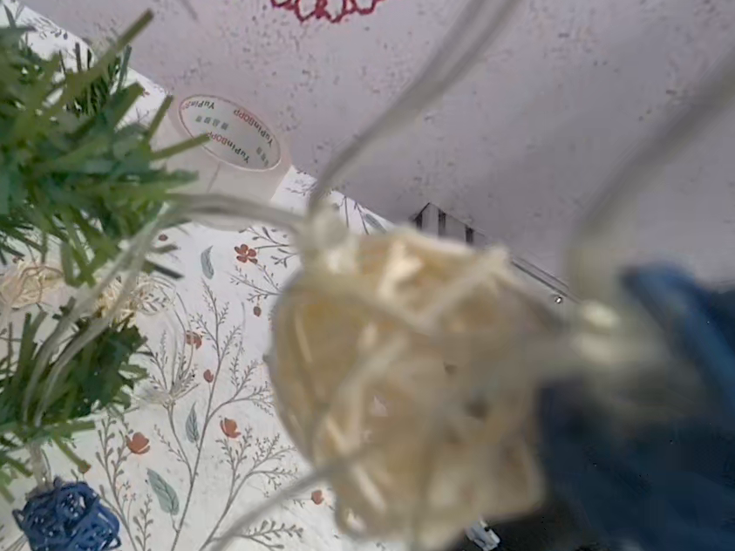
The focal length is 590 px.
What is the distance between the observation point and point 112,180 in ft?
0.321

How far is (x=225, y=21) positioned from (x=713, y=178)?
16.61 inches

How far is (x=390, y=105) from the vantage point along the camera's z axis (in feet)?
1.927

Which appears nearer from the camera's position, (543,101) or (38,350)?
(38,350)

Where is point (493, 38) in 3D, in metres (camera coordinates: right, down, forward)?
(0.085, -0.173, 0.554)

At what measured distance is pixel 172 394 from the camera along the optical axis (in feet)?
0.967

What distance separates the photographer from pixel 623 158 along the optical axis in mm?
609

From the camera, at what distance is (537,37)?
56.1 centimetres

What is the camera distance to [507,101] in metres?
0.587

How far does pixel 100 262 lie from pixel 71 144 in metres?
0.021

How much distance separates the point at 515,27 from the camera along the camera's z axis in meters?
0.558

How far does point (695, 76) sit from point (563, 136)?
0.279 feet

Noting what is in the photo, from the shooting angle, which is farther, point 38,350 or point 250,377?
point 250,377

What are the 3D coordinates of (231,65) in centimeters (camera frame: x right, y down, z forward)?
(-13.1, -18.6, 56.8)

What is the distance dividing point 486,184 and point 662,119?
0.411 ft

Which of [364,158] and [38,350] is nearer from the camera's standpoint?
[38,350]

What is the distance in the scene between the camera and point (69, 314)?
0.117 m

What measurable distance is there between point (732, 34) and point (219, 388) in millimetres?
454

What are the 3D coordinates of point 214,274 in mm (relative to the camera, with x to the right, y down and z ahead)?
(-99, -2, 375)

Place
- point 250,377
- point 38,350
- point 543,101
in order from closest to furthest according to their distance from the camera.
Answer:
point 38,350
point 250,377
point 543,101

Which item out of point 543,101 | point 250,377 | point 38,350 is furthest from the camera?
point 543,101

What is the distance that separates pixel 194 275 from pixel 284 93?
10.69 inches

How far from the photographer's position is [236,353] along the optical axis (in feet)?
1.128
